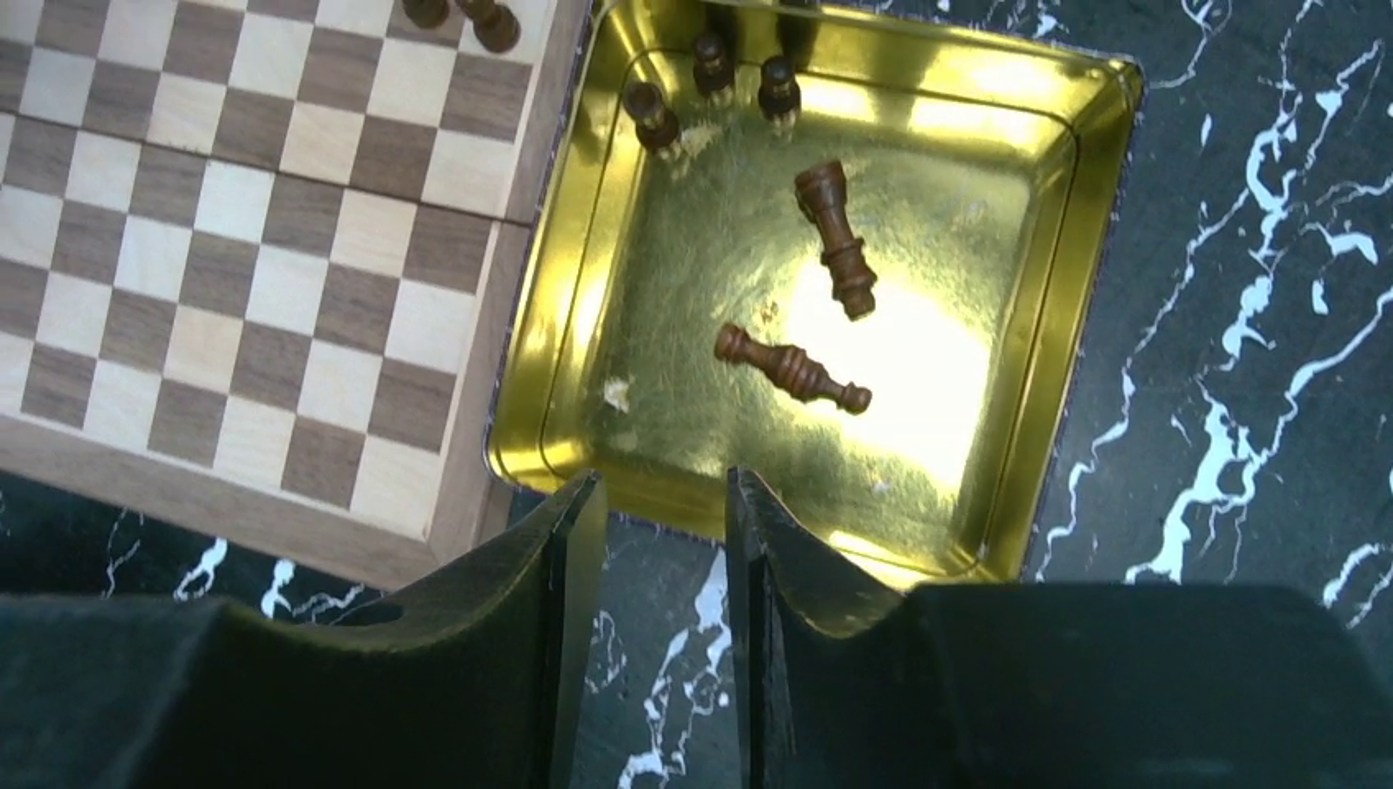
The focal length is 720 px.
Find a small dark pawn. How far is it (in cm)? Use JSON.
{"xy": [781, 94], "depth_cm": 24.8}
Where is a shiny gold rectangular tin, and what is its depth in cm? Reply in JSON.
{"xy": [974, 122], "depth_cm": 25.5}
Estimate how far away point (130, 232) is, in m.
0.28
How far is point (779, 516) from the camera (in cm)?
11.4
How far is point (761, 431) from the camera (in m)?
0.27
